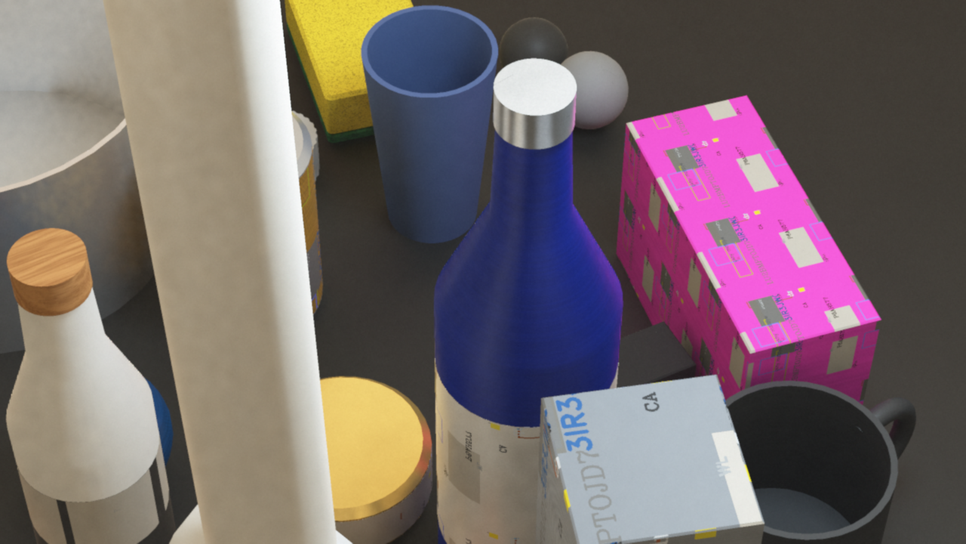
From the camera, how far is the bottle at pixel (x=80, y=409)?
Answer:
0.845 m
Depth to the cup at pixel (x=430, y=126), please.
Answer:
1.055 m
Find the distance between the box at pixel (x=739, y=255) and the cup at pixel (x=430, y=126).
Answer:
0.170 m
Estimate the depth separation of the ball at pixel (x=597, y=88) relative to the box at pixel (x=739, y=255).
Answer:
0.163 m
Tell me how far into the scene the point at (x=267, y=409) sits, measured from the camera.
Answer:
0.700 m
